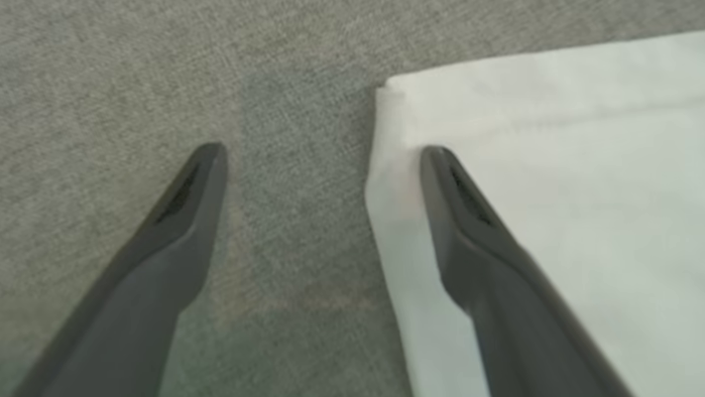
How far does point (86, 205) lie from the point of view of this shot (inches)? 3.9 in
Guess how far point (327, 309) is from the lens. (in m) 0.108 m
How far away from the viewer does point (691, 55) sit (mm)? 123 mm
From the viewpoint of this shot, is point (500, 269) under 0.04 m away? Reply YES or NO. NO
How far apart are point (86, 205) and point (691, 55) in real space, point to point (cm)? 14.7 cm
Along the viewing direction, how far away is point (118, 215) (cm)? 10.0 cm
